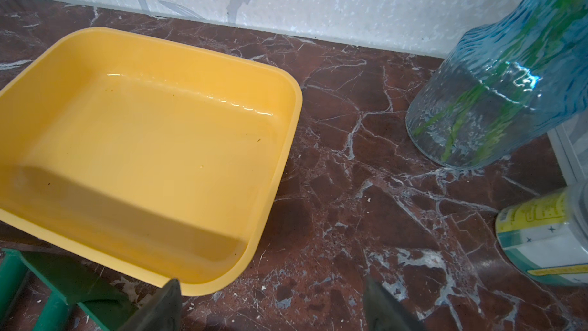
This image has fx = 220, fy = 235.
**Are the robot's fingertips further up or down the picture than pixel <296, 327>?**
The robot's fingertips are further up in the picture.

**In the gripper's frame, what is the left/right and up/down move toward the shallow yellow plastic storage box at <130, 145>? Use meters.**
You'd move 0.201 m to the left and 0.028 m down.

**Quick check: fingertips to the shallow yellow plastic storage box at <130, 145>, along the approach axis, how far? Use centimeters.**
Something like 22.3 cm.

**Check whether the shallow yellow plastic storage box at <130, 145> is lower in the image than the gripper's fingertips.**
No.

